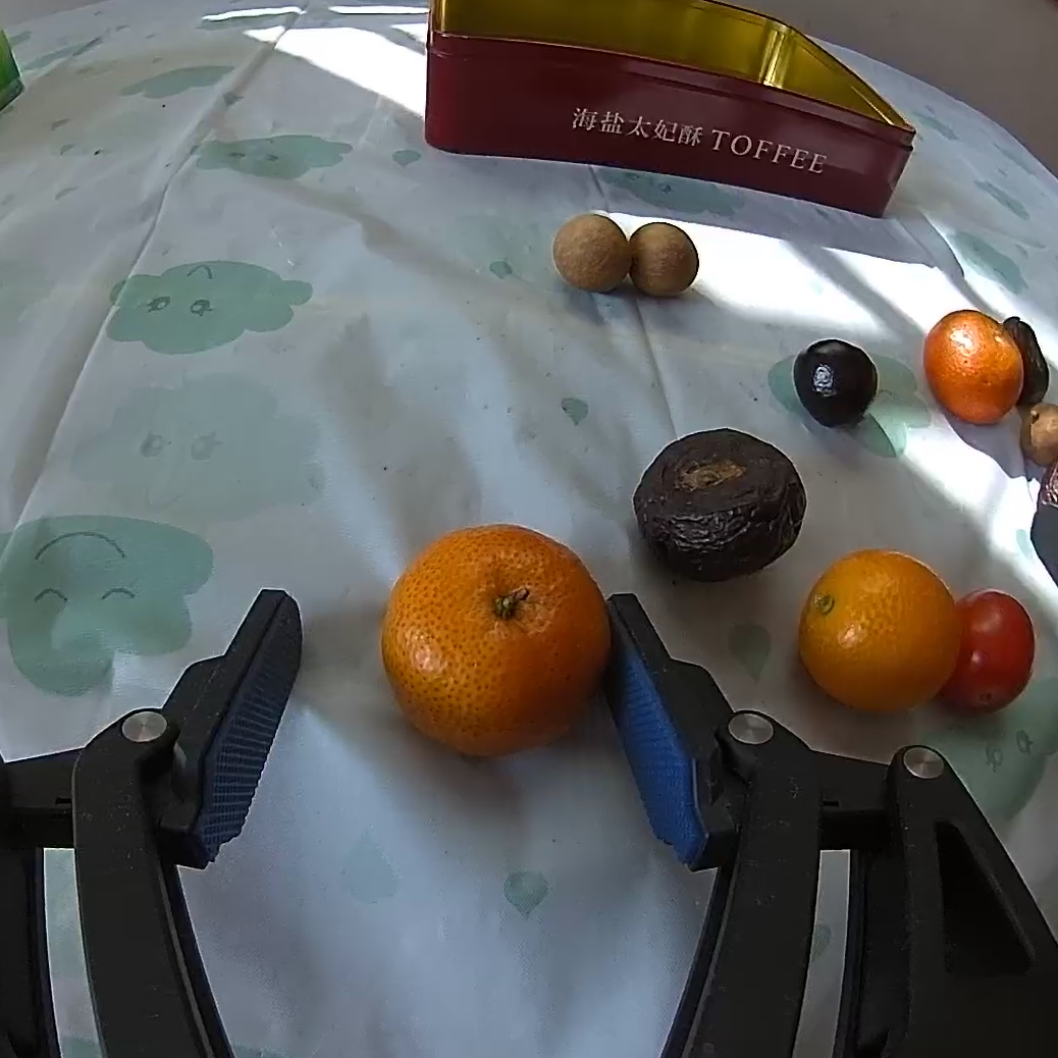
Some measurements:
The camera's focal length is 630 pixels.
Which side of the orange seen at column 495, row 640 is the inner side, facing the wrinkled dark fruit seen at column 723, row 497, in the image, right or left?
Right.
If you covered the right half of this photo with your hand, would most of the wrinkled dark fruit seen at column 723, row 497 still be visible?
No.
